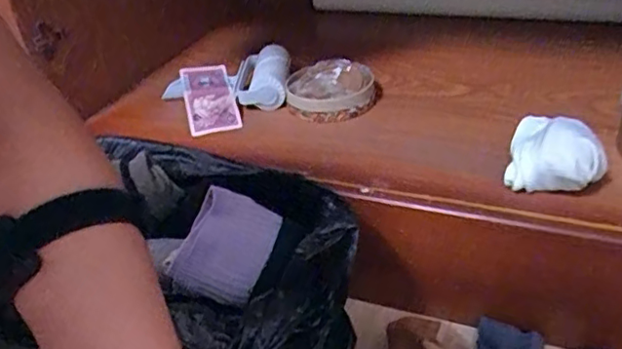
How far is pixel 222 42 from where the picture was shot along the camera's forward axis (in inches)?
31.06

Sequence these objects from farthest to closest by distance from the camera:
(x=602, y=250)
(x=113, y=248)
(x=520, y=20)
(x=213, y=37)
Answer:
(x=520, y=20)
(x=213, y=37)
(x=602, y=250)
(x=113, y=248)

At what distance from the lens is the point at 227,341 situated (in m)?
0.394

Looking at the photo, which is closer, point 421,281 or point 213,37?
point 421,281

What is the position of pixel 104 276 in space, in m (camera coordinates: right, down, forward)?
(-0.102, 0.050, 0.294)

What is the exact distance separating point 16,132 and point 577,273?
1.440ft

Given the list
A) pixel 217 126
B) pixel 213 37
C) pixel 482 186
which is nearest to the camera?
pixel 482 186

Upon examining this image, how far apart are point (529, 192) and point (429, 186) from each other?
0.289 feet

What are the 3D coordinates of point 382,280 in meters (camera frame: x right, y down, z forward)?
(0.071, 0.105, 0.589)

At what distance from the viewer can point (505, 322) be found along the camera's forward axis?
1.813 feet

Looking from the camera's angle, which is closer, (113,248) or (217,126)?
(113,248)

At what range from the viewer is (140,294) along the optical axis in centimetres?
29.8

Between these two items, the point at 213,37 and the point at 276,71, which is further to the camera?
the point at 213,37

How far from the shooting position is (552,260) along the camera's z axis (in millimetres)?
507

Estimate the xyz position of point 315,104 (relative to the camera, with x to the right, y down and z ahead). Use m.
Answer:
(0.005, -0.076, 0.648)

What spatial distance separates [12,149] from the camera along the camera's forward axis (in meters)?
0.303

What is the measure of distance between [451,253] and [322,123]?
203 millimetres

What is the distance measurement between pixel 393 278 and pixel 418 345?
120 millimetres

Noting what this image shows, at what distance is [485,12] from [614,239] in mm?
543

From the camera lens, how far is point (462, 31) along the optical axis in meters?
0.831

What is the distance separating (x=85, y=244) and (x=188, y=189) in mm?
264

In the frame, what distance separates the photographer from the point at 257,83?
0.681m

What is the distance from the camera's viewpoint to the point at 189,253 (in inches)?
19.12
